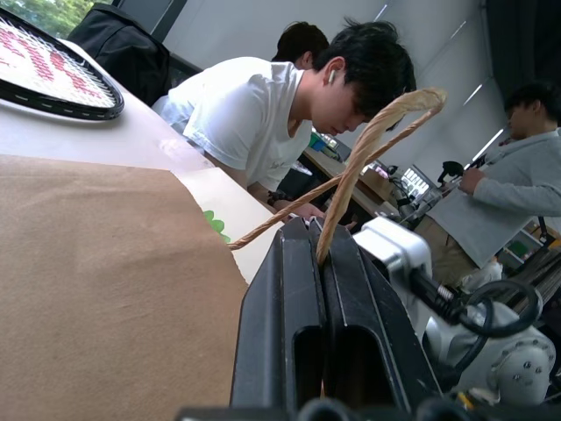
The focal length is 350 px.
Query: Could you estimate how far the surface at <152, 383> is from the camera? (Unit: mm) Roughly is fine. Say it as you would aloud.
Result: One hundred fifty-two millimetres
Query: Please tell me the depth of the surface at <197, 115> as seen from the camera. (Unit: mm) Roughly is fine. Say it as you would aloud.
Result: Seven hundred eighty millimetres
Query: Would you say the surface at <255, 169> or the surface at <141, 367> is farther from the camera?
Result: The surface at <255, 169>
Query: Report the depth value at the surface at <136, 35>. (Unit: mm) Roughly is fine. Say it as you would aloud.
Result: Seven hundred eighty-nine millimetres
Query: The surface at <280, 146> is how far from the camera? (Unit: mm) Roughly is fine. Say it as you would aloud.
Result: Nine hundred one millimetres
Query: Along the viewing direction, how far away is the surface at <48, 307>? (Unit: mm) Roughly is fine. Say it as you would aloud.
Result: One hundred fifty-one millimetres
